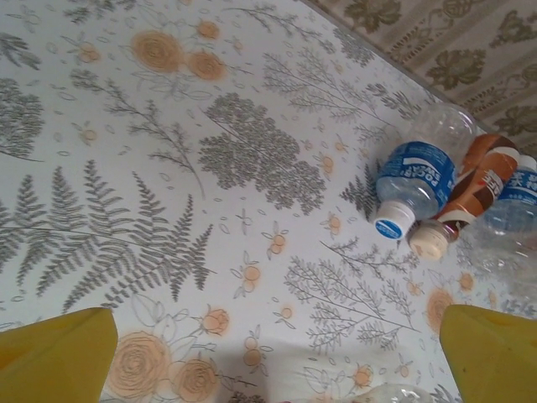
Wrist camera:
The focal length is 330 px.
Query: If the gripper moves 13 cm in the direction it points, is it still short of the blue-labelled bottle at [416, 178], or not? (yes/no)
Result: yes
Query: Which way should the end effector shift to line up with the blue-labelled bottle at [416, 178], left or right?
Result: right
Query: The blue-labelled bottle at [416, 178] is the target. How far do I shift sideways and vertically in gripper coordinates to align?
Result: right by 12.5 cm and down by 3.4 cm
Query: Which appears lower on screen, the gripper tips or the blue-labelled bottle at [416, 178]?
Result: the gripper tips
